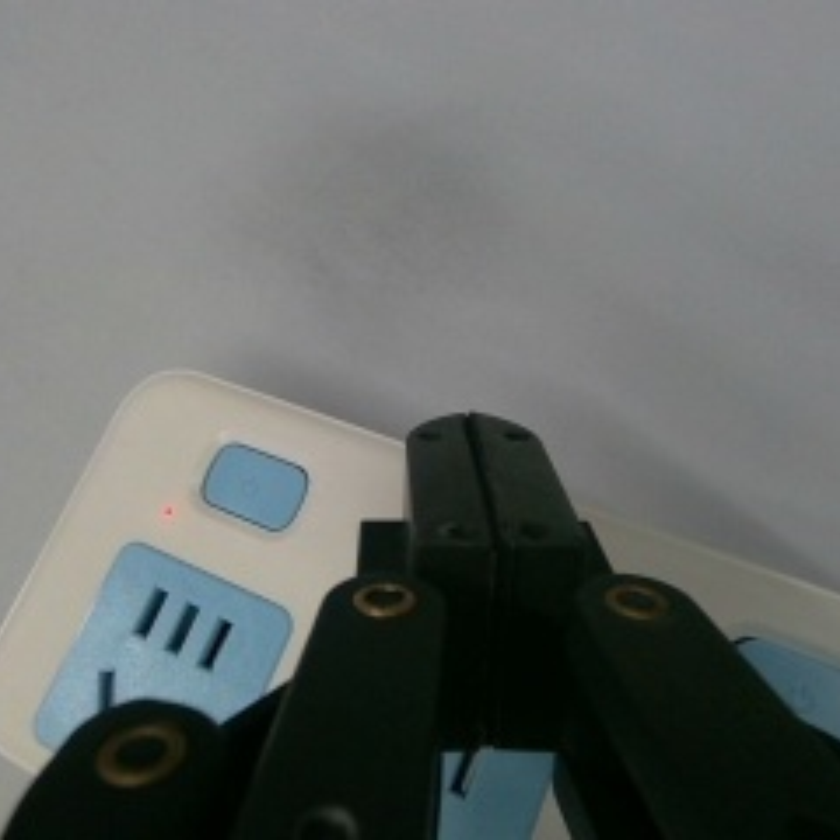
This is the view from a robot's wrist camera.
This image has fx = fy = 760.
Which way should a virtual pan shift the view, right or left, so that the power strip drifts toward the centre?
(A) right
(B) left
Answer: B
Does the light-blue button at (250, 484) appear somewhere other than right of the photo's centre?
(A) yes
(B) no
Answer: A
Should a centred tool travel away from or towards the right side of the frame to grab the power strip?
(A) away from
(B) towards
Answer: A
